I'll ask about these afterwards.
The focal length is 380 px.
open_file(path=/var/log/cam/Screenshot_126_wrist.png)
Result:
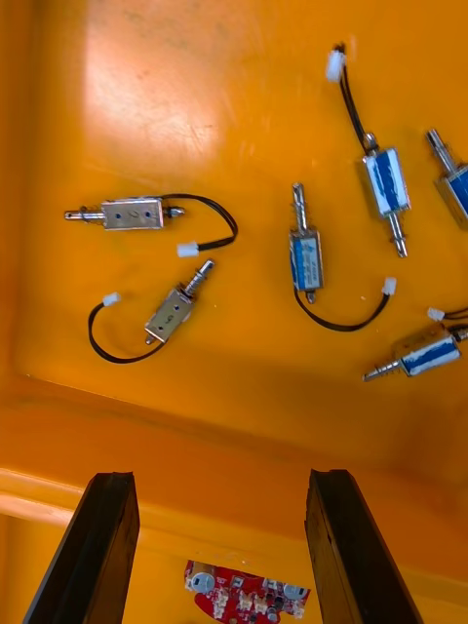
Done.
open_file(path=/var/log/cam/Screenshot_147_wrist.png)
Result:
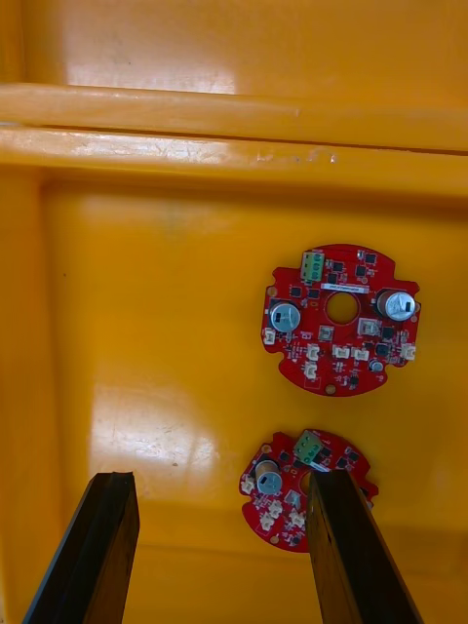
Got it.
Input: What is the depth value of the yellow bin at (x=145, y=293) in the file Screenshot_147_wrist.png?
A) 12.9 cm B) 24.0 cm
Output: B) 24.0 cm
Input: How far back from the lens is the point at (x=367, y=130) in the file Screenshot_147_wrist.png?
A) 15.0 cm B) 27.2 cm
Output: A) 15.0 cm
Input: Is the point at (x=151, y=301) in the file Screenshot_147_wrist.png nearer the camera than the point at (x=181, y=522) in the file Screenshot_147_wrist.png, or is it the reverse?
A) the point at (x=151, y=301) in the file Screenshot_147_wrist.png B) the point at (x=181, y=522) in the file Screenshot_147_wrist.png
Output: A) the point at (x=151, y=301) in the file Screenshot_147_wrist.png
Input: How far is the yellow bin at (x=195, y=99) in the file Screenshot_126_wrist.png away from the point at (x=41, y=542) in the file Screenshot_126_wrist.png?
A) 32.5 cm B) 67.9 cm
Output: A) 32.5 cm
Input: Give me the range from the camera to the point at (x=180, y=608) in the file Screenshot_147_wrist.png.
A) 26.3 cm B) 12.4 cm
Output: A) 26.3 cm
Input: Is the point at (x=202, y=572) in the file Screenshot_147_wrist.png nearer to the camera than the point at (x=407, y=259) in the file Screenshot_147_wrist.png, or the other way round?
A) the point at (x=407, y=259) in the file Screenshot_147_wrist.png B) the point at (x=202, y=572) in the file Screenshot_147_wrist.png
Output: A) the point at (x=407, y=259) in the file Screenshot_147_wrist.png
